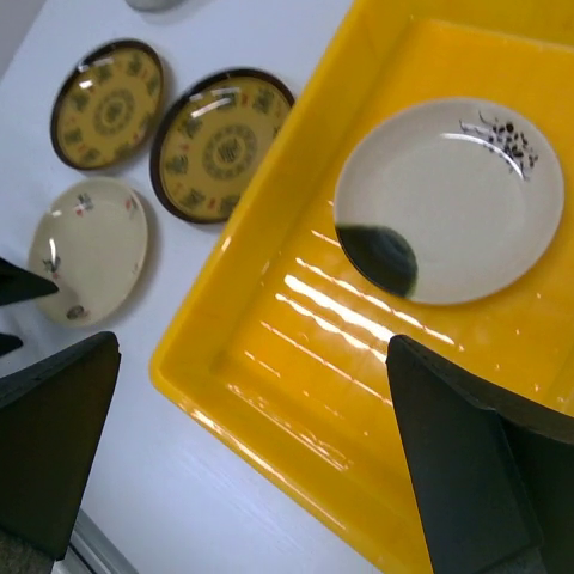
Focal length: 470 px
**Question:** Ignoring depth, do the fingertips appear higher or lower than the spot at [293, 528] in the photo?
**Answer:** higher

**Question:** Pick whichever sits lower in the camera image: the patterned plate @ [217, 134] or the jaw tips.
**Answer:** the jaw tips

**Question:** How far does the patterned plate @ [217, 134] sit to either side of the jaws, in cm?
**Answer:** left by 4.5cm

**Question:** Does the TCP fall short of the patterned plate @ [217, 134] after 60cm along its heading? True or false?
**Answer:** false

